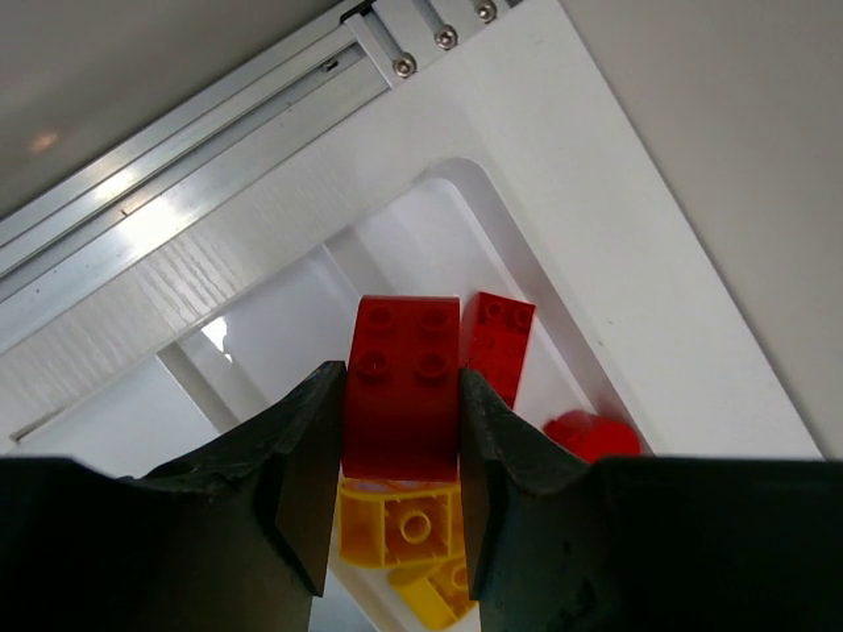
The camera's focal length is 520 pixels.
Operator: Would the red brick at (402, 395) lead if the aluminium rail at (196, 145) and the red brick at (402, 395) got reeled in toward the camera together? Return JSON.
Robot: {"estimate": "yes"}
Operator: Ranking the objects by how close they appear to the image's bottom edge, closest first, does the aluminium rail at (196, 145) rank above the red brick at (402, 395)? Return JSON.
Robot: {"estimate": "no"}
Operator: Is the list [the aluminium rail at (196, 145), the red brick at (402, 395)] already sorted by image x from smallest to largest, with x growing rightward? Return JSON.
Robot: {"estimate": "yes"}
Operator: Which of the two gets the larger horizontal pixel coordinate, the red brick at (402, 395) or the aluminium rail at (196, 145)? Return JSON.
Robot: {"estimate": "the red brick"}
